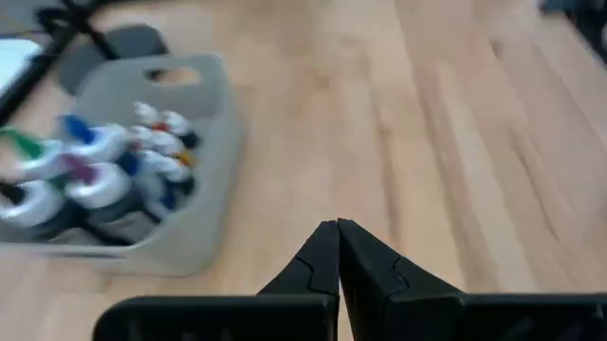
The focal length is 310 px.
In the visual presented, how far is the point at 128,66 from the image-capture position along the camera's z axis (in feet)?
0.988

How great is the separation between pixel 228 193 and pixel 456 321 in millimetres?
272

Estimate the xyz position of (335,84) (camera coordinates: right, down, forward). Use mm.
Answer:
(35, -105, 363)

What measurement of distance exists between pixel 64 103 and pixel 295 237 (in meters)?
0.395

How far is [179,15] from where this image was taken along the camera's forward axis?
52.2 centimetres

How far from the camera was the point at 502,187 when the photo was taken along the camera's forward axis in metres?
0.259

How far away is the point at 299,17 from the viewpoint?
0.462 metres

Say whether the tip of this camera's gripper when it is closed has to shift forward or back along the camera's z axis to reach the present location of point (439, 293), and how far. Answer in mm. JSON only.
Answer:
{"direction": "back", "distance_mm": 54}

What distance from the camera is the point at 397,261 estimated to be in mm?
71

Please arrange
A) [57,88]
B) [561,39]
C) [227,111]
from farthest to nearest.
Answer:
[57,88]
[561,39]
[227,111]

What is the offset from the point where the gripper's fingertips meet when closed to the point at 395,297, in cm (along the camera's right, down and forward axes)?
(0.6, 0.4, -5.4)

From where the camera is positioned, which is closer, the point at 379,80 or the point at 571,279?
the point at 571,279

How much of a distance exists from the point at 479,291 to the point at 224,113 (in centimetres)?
25.7

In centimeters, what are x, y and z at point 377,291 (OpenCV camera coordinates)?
(1.5, 2.4, 6.3)

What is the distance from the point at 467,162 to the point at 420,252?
10.0cm

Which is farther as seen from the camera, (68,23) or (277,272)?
(68,23)

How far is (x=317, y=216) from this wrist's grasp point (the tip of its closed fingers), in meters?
0.160

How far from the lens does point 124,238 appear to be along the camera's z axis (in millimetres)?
218

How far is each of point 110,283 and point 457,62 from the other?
1.380ft

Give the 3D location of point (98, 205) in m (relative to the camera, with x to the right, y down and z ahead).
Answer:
(-0.135, 0.020, 0.197)

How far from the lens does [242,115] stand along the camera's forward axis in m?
0.357

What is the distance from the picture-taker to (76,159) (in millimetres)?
187

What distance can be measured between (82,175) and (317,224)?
17.1 cm

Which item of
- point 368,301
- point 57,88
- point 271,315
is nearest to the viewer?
point 271,315

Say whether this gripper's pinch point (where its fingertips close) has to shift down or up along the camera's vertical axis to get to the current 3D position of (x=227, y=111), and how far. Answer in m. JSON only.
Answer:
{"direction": "up", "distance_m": 0.079}

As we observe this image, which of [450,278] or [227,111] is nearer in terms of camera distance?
[450,278]

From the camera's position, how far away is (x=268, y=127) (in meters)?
0.339
